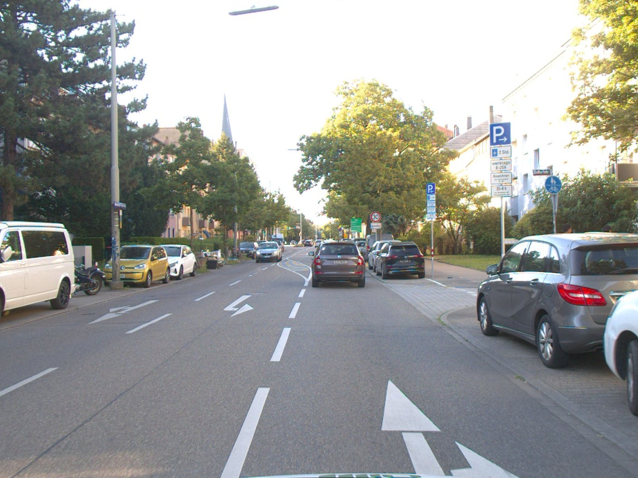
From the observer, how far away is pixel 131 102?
1142 inches

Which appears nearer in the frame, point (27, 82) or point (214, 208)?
point (27, 82)

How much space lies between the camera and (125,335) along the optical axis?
10.9 m

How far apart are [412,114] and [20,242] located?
119 ft

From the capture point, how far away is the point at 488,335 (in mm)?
10422

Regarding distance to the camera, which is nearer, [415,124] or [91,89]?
[91,89]

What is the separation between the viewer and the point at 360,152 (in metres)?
36.4

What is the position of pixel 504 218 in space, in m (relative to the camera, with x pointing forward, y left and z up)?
(47.43, -13.76, 1.47)

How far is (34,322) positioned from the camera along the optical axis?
13.9 metres

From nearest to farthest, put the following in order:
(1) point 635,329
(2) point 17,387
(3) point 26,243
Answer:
1. (1) point 635,329
2. (2) point 17,387
3. (3) point 26,243

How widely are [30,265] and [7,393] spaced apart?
25.6 feet

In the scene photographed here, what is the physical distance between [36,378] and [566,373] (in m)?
6.17

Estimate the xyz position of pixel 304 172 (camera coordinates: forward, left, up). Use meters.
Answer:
(46.37, 1.05, 4.56)

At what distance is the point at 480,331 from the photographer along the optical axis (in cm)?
1082

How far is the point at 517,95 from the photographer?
48.0m

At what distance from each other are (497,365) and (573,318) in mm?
1218

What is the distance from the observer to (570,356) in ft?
25.9

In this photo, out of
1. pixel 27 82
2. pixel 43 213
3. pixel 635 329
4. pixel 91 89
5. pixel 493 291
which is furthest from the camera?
pixel 43 213

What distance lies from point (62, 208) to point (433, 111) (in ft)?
86.0

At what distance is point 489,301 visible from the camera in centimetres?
1014

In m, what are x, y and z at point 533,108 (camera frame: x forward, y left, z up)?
(44.27, -14.89, 8.66)

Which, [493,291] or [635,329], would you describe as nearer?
[635,329]

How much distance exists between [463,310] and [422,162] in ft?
95.9
